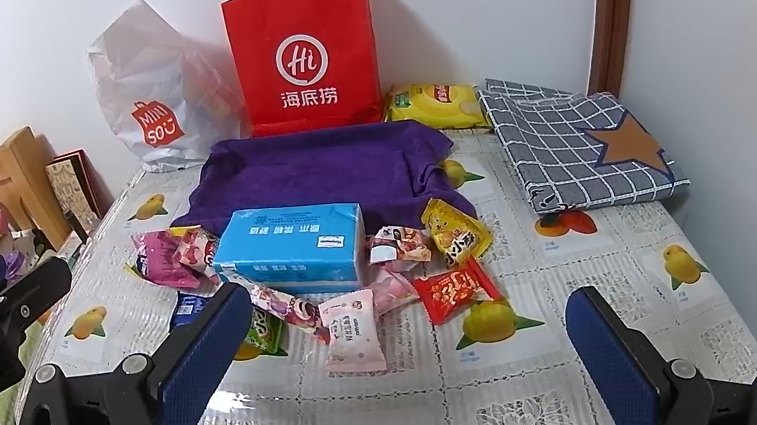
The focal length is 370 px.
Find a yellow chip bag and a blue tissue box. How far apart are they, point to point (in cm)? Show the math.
Yellow chip bag: at (460, 235), depth ~ 38.8 cm
Blue tissue box: at (286, 248), depth ~ 35.1 cm
Gap across the image ~ 17.6 cm
Depth gap = 38.8 - 35.1 = 3.7 cm
Distance = sqrt(gap across the image**2 + depth gap**2) = sqrt(17.6**2 + 3.7**2) = 18.0 cm
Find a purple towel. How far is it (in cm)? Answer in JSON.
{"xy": [383, 167], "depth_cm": 54.8}
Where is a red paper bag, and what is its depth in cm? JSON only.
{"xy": [303, 39], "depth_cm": 51.6}
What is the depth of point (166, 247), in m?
0.360
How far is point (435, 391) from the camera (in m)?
0.276
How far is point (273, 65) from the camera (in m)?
0.538
